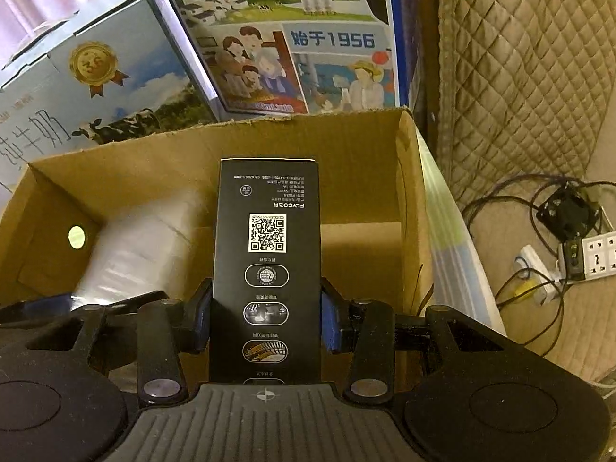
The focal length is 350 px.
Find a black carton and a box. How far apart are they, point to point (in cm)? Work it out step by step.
Black carton: pixel (267, 257), depth ~ 12.1 cm
Box: pixel (374, 227), depth ~ 29.1 cm
Offset across the image ~ 9.2 cm
Depth offset = 29.1 - 12.1 = 17.0 cm
Distance = sqrt(offset across the image**2 + depth offset**2) = sqrt(9.2**2 + 17.0**2) = 19.3 cm
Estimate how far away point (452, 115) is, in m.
0.416
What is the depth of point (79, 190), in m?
0.316
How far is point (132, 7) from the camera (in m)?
0.249
